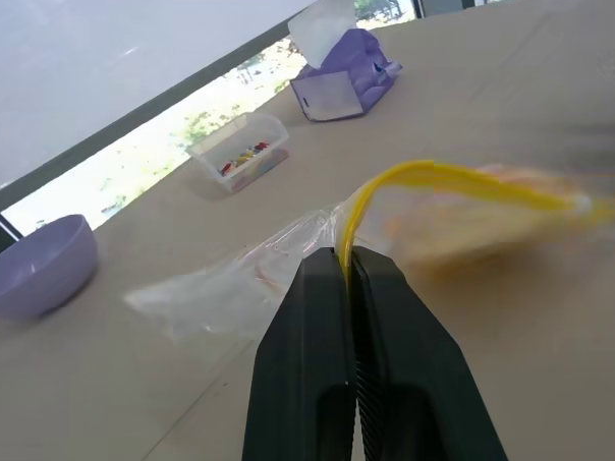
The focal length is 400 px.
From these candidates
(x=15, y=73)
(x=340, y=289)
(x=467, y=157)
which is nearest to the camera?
(x=340, y=289)

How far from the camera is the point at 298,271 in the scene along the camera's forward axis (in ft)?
0.274

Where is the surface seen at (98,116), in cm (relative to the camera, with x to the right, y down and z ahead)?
(-37.0, -20.2, 70.1)

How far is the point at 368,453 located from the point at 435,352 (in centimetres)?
2.5

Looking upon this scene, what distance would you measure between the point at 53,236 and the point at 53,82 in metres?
0.353

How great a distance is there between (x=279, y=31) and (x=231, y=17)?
0.119 m

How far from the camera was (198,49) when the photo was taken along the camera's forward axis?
78.0 cm

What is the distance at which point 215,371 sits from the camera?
247 millimetres

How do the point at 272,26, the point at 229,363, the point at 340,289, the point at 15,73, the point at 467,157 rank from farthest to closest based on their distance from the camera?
the point at 272,26
the point at 15,73
the point at 467,157
the point at 229,363
the point at 340,289

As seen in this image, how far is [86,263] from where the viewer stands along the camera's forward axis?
0.402 metres

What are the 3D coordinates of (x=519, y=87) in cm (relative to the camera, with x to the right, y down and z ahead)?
(19.3, -13.1, 36.3)

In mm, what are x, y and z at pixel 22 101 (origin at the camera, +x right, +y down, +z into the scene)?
(-456, -208, 630)

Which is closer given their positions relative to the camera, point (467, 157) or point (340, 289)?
point (340, 289)

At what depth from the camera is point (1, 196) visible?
641 mm

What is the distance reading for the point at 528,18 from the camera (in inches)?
18.69

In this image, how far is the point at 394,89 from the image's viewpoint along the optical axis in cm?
46.9

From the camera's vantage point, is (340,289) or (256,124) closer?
(340,289)

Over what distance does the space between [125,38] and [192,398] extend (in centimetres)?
69.6

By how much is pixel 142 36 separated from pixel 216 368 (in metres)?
0.694

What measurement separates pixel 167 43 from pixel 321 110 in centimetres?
44.6

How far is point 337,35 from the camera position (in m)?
0.448

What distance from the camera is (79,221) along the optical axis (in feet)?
1.415

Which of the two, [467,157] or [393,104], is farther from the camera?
[393,104]
